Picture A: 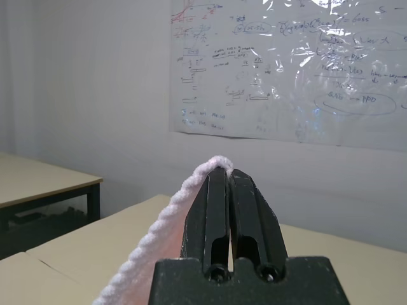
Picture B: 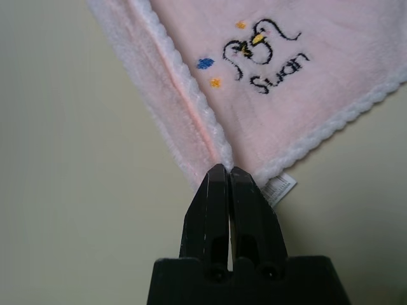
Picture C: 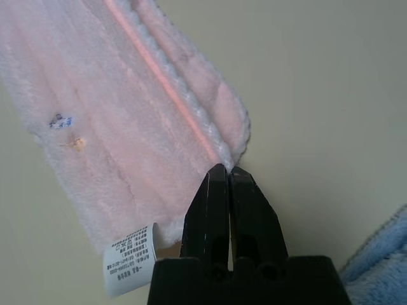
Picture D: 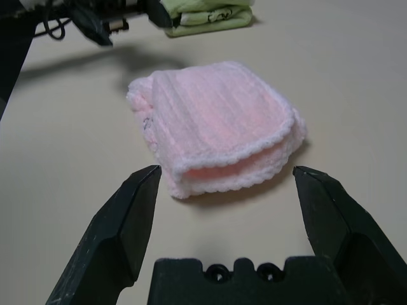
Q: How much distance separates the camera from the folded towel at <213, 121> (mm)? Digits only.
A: 212
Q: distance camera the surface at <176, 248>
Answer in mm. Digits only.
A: 172
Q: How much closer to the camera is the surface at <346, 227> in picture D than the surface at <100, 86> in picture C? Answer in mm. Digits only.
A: 78
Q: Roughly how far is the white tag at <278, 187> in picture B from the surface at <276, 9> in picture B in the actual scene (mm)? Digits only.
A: 113
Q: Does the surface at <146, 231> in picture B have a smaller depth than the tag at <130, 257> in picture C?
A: No
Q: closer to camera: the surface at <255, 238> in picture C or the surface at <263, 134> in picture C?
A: surface at <255, 238> in picture C
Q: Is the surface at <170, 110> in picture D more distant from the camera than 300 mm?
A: No
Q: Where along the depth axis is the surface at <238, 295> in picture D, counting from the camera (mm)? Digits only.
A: 59
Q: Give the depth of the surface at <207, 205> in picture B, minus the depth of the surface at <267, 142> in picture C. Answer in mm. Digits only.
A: -76
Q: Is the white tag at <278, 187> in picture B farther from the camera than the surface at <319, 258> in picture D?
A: Yes
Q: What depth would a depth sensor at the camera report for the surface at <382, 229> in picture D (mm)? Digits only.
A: 172
